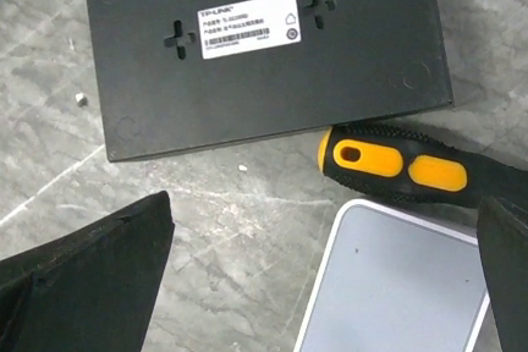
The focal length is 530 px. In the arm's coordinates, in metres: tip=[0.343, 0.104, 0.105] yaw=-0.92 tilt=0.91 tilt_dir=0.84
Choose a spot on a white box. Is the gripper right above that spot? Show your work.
White box: pixel (391, 322)
Where the gripper would land: (371, 191)
Offset right in the image ≈ 0.007 m
Offset up in the image ≈ -0.054 m
Image right, in the arm's axes = (cos(yaw), sin(yaw)) = (cos(-0.92), sin(-0.92)) = (0.606, -0.796)
Image up, in the arm's axes = (-sin(yaw), cos(yaw)) = (0.796, 0.606)
Move = offset right × image right + offset up × image up = 0.007 × (0.606, -0.796) + (-0.054) × (0.796, 0.606) = (-0.039, -0.038) m
New position = tip + move = (0.343, 0.104) + (-0.039, -0.038) = (0.304, 0.066) m
Distance to move = √((-0.039)² + (-0.038)²) = 0.054 m
Lined up (within 0.02 m)? 0.054 ≥ 0.02, so no
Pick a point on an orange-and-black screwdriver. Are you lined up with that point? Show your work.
Orange-and-black screwdriver: pixel (440, 172)
Where the gripper would land: (371, 191)
Offset right in the image ≈ 0.027 m
Offset up in the image ≈ 0.008 m
Image right, in the arm's axes = (cos(yaw), sin(yaw)) = (cos(-0.92), sin(-0.92)) = (0.606, -0.796)
Image up, in the arm's axes = (-sin(yaw), cos(yaw)) = (0.796, 0.606)
Move = offset right × image right + offset up × image up = 0.027 × (0.606, -0.796) + 0.008 × (0.796, 0.606) = (0.023, -0.017) m
New position = tip + move = (0.343, 0.104) + (0.023, -0.017) = (0.366, 0.087) m
Distance to move = √(0.023² + (-0.017)²) = 0.029 m
Lined up (within 0.02 m)? 0.029 ≥ 0.02, so no
